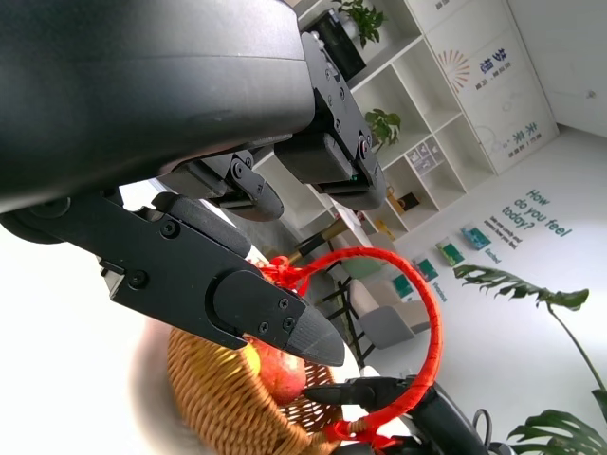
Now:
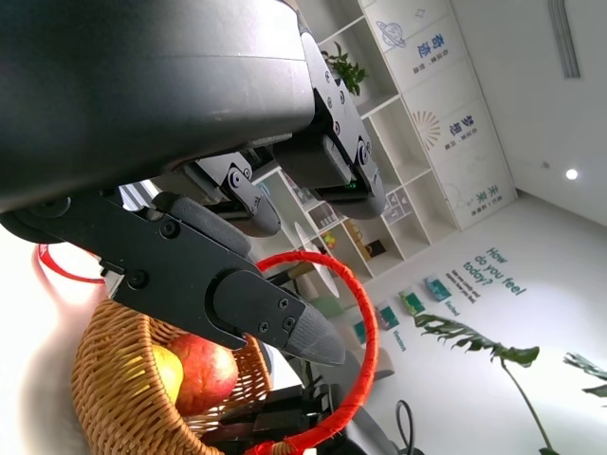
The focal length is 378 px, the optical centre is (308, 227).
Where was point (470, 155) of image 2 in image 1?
[504, 93]
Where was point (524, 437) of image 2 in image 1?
[572, 376]
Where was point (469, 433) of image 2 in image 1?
[516, 377]
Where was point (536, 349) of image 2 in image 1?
[585, 291]
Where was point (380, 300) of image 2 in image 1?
[417, 253]
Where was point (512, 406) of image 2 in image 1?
[558, 346]
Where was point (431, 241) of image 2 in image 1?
[466, 188]
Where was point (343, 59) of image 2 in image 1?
[359, 4]
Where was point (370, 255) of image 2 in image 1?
[403, 209]
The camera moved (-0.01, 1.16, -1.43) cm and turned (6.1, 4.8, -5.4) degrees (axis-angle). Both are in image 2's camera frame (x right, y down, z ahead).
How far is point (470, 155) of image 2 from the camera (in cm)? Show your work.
Match in image 1: (504, 93)
Lens distortion: small
Corrected for the turn = (504, 93) rotated by (-6.1, -4.8, 5.4) degrees = (470, 157)
Parallax in y = 157 - 155 = 2 px, too small to triangulate
Depth by eye ≈ 367.9 cm
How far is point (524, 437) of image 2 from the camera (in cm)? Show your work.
Match in image 1: (572, 376)
Lens distortion: small
Corrected for the turn = (572, 376) rotated by (-6.1, -4.8, 5.4) degrees = (523, 439)
Parallax in y = 439 - 437 = 2 px, too small to triangulate
Depth by eye ≈ 224.0 cm
